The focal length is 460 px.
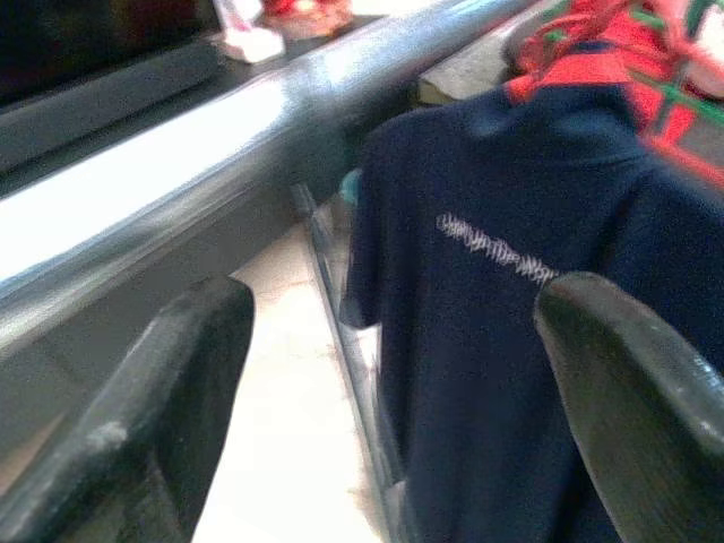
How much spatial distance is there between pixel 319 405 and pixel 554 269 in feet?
2.596

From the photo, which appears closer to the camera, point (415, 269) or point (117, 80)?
point (415, 269)

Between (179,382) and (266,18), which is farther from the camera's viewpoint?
(266,18)

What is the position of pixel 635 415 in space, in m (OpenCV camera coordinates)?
(0.040, 0.022, 0.069)

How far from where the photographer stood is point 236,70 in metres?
1.036

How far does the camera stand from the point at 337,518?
82.5 centimetres

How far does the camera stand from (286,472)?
2.927 feet

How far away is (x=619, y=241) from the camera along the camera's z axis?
0.827 feet

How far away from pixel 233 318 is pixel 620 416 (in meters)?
0.069

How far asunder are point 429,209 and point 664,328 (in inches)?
12.80

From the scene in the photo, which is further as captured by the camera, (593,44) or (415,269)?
(415,269)

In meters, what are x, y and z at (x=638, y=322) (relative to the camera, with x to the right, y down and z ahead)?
(0.044, 0.009, 0.073)

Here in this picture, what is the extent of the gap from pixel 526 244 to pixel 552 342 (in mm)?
232

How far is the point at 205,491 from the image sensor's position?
0.075 m

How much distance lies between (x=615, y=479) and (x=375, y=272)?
1.418 feet

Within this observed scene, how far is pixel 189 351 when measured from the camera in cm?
6.7

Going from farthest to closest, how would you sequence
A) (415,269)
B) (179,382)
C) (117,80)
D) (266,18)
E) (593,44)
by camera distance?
(266,18) → (117,80) → (415,269) → (593,44) → (179,382)

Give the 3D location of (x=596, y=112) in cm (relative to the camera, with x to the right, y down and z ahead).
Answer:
(12.4, -8.5, 24.5)

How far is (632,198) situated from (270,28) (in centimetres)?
109.6

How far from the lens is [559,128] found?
10.09 inches

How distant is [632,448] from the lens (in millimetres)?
70

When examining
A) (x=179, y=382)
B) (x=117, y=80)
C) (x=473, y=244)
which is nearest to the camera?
(x=179, y=382)

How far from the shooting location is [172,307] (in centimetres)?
7.6
